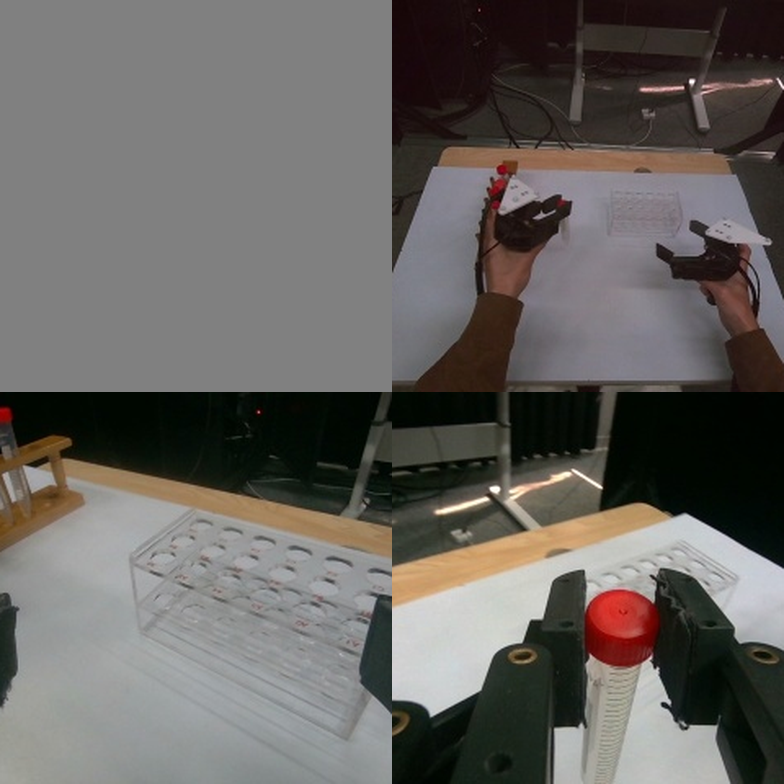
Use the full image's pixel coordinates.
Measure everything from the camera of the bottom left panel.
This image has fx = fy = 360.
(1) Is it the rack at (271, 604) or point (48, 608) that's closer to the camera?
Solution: The closer one is the rack at (271, 604).
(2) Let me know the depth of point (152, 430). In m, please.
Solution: I'd say 1.497 meters.
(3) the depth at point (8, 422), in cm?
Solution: Estimated at 34.4 centimeters.
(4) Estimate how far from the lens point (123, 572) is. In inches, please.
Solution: Roughly 13.3 inches from the viewpoint.
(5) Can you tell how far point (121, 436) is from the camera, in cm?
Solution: Around 151.6 centimeters.
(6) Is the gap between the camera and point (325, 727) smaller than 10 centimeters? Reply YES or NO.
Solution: NO
